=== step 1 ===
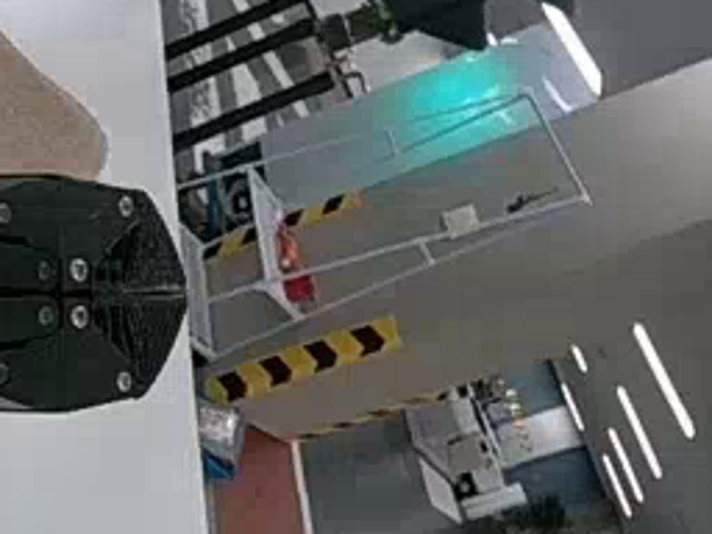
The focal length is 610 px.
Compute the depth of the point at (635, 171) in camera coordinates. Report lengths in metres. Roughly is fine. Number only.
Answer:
2.2
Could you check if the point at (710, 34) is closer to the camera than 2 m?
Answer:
no
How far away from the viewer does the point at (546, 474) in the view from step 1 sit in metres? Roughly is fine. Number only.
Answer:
13.1
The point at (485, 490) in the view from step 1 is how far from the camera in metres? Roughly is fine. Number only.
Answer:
8.7
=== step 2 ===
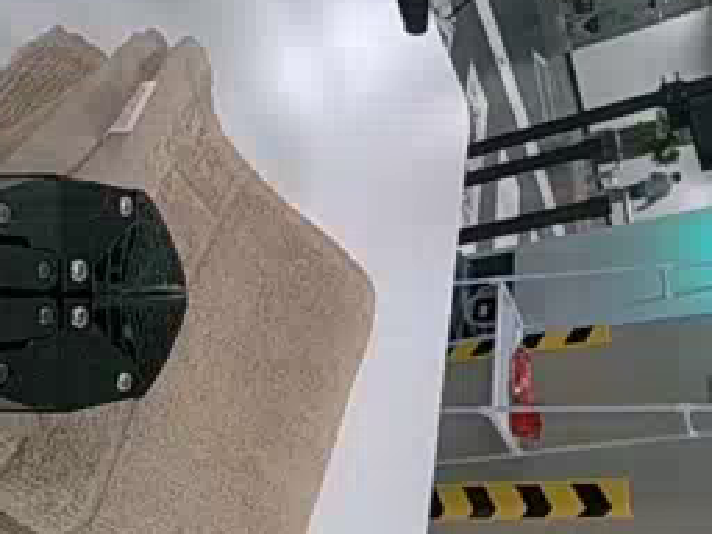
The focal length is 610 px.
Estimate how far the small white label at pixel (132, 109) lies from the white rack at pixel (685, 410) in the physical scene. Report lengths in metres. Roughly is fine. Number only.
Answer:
1.8
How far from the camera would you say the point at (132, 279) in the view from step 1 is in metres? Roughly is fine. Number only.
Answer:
0.2
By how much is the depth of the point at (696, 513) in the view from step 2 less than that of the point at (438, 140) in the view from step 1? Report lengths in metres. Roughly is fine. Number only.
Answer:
0.8
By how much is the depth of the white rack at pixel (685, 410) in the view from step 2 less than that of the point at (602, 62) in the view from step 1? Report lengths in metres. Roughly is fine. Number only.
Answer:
3.2
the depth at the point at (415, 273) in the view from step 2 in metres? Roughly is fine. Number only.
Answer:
0.5
